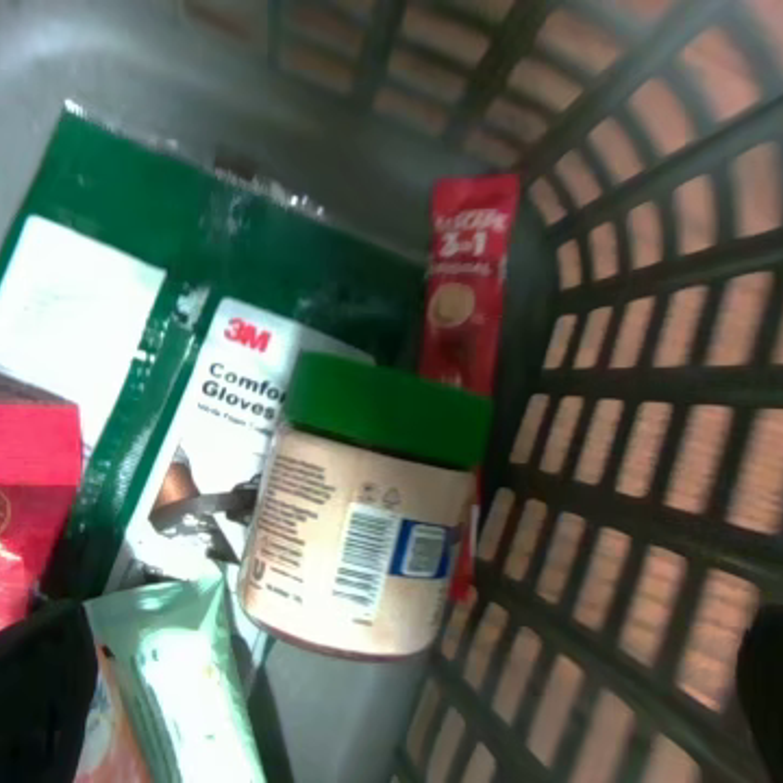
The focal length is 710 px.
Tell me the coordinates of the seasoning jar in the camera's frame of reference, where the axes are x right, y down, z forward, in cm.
(-0.9, 1.5, 20.2)

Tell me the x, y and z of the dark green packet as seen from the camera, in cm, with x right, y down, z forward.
(-6.3, -5.2, 25.2)

